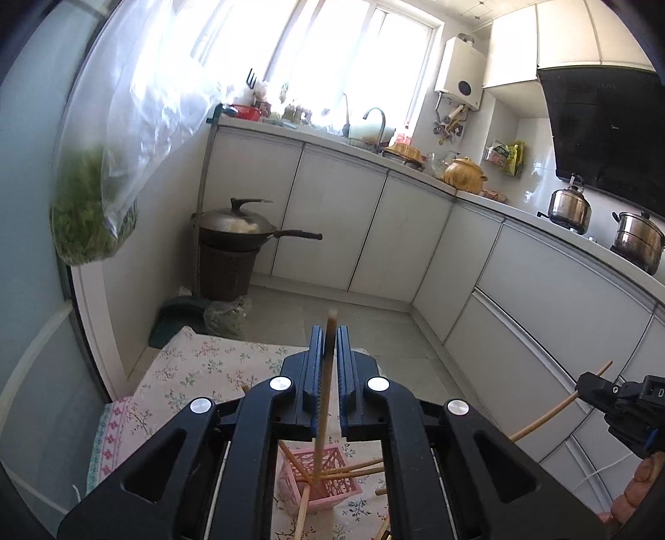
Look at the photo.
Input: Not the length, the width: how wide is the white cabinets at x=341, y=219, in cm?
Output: 39
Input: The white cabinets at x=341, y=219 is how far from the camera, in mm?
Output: 1175
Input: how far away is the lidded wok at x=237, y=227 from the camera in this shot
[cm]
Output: 84
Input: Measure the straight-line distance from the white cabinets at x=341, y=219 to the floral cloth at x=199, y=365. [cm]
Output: 91
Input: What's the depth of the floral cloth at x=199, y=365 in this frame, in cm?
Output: 42
